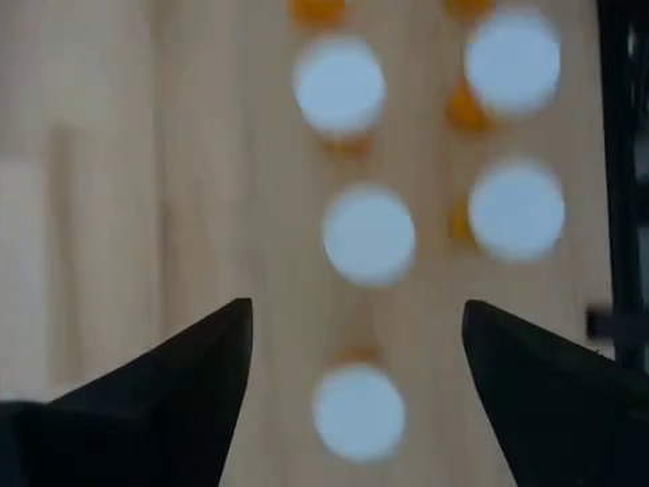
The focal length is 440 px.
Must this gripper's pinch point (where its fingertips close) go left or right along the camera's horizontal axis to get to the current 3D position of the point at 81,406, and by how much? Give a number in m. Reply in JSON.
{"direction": "left", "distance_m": 0.042}

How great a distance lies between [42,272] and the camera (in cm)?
33.8

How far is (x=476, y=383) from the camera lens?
0.099 metres

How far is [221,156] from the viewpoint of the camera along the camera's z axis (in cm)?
33.5

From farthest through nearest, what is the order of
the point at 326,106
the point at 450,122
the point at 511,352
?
the point at 450,122, the point at 326,106, the point at 511,352

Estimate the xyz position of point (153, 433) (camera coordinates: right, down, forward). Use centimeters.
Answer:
(-2.2, 2.4, 5.5)

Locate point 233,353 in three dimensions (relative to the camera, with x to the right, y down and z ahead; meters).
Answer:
(-0.018, 0.022, 0.087)

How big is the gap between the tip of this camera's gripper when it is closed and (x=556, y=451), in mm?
49

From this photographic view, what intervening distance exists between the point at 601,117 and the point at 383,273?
23.5 centimetres

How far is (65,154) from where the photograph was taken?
0.340 metres

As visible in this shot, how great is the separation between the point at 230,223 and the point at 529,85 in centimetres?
21.8

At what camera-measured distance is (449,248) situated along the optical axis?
31.8 cm

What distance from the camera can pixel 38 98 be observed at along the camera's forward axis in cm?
34.2

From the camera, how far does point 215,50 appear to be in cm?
33.7

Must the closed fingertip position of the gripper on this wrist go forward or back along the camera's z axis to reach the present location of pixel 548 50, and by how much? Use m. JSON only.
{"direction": "forward", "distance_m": 0.105}

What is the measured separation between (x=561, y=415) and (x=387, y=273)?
0.468 feet

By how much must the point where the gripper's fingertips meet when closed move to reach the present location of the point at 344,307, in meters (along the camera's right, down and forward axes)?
(0.004, 0.027, 0.211)

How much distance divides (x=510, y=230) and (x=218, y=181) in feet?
0.704

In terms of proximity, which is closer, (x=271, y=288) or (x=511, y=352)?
(x=511, y=352)

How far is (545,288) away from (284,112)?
9.05 inches

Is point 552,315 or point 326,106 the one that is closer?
point 326,106

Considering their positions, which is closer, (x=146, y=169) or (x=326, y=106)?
(x=326, y=106)

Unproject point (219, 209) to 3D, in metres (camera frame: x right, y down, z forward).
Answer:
(-0.080, -0.026, 0.334)

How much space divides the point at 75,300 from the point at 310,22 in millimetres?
272

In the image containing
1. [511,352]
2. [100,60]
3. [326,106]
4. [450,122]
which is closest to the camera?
[511,352]

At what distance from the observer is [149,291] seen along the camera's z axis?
334 mm

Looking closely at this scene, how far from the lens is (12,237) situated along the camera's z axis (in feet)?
1.114
